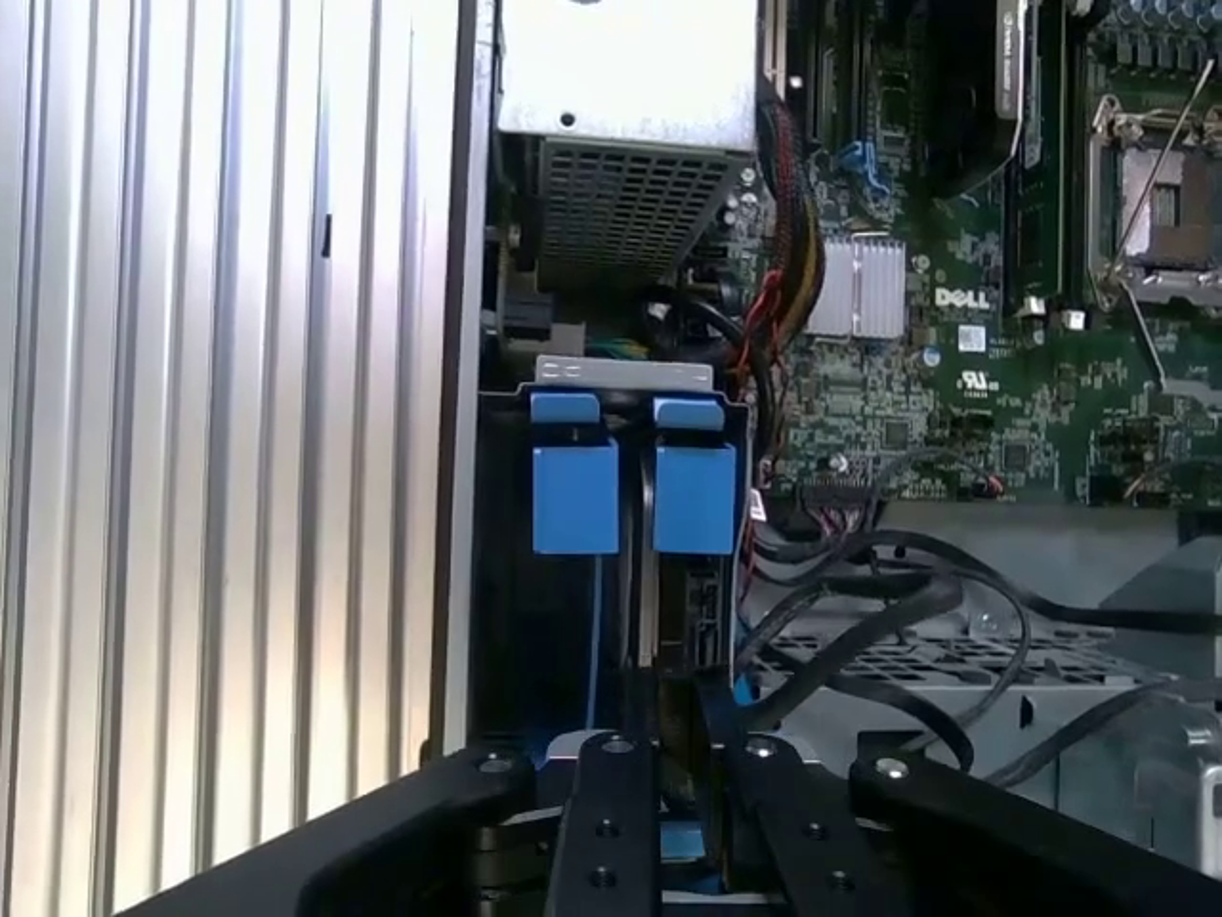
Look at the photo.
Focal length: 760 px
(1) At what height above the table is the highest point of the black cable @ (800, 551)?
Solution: 0.8 inches
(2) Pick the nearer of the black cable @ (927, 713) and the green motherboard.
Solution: The black cable
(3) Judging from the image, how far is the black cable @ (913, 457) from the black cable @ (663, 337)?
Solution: 5.3 inches
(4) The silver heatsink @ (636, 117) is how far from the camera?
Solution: 7.0 inches
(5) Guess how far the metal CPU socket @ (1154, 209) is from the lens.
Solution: 14.0 inches
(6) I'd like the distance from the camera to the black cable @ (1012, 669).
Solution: 10.1 inches
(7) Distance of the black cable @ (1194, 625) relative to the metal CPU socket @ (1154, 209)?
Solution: 8.0 inches
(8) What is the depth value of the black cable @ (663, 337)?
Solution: 11.1 inches
